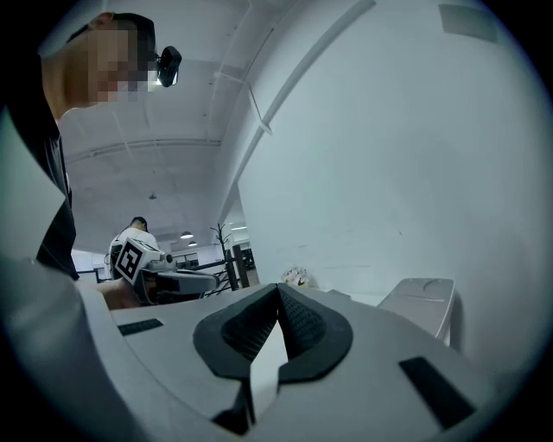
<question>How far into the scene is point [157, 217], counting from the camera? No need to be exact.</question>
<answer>4.3 meters</answer>
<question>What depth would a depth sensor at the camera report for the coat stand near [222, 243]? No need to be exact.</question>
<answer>2.3 meters</answer>
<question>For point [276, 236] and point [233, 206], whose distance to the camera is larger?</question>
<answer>Point [233, 206]</answer>
